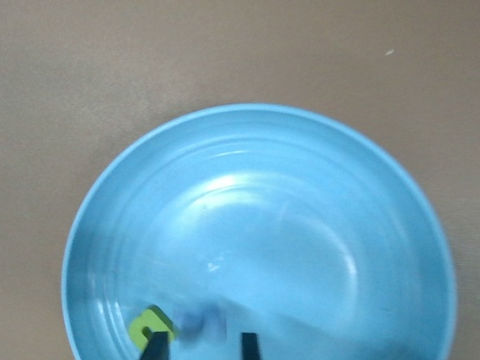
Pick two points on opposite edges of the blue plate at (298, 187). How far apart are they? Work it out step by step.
Actual span ≈ 19.9 cm
Opposite edges: (62, 300), (448, 247)
Span in the image = √((448 − 62)² + (300 − 247)²) = 390 px
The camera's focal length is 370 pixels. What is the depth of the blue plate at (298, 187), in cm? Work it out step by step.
Distance from the camera = focal length × actual span / span in the image = 370 × 19.9 / 390 = 18.9 cm
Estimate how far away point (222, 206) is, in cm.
20.2
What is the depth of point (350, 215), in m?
0.189
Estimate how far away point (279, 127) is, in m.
0.182
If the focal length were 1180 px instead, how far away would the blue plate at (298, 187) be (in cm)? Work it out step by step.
Distance from the camera = focal length × actual span / span in the image = 1180 × 19.9 / 390 = 60.2 cm
